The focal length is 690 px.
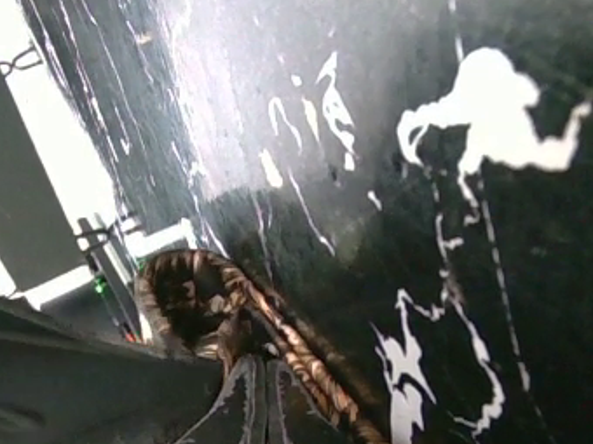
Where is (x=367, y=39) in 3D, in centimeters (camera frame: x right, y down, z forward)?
(0.7, -1.7, 6.6)

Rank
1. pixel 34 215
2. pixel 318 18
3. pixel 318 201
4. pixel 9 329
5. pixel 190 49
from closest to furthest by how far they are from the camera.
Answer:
pixel 318 18 < pixel 318 201 < pixel 190 49 < pixel 9 329 < pixel 34 215

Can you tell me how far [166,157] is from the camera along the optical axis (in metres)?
0.17

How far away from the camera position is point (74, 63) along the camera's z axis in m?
0.26

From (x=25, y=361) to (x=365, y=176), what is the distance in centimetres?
8.9

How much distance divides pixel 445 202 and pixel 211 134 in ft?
0.23

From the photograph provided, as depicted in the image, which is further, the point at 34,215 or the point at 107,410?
the point at 34,215

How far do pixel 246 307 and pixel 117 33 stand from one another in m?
0.07

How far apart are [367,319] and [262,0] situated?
0.04m

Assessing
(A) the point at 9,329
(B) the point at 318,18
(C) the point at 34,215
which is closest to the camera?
(B) the point at 318,18

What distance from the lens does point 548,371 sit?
0.201ft

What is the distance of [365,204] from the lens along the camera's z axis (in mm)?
81

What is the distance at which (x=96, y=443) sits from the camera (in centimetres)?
11.7

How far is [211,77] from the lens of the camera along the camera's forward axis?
0.11 meters

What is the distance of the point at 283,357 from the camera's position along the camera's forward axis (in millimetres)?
140

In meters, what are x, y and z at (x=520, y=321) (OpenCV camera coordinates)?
(0.020, 0.009, 0.062)

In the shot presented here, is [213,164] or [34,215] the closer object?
[213,164]

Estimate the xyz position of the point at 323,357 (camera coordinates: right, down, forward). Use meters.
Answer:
(0.005, 0.025, 0.124)

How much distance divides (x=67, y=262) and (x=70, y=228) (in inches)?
1.06

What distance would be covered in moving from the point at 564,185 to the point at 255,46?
0.05 metres

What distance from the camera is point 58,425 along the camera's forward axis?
0.12 meters

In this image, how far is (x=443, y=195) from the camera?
0.07m

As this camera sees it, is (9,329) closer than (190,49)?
No
